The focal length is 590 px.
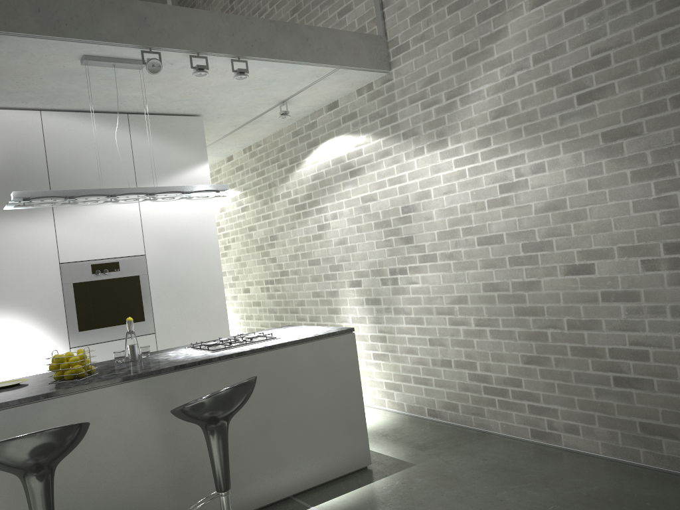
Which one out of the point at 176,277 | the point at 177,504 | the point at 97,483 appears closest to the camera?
the point at 97,483

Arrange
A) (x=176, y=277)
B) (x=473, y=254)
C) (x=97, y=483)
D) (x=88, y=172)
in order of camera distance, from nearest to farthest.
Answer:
1. (x=97, y=483)
2. (x=473, y=254)
3. (x=88, y=172)
4. (x=176, y=277)

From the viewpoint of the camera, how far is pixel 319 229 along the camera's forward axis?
6167 millimetres

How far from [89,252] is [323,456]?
2.63 m

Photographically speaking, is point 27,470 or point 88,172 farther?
point 88,172

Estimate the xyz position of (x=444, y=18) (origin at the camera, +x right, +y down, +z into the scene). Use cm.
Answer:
(79, -179, 447)

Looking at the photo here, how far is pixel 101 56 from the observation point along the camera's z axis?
390 centimetres

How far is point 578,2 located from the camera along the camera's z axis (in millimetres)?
3576

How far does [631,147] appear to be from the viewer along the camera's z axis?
341 centimetres

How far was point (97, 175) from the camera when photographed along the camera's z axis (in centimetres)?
504

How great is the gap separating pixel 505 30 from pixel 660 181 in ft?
4.91

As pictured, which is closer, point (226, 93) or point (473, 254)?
point (473, 254)

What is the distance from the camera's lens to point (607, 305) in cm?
362

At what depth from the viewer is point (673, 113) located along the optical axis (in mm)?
3197

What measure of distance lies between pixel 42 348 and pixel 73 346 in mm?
230

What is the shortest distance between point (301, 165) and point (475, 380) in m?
3.00

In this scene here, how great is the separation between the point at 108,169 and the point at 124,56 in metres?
1.39

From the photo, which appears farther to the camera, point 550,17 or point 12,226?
point 12,226

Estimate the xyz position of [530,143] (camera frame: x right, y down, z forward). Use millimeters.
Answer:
(1279, -752, 3958)

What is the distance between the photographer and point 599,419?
12.3 ft

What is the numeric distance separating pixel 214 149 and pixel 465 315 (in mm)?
4090

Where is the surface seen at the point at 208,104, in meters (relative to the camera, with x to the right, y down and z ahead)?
(-1.18, -1.36, 5.32)

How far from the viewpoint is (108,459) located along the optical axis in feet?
10.3
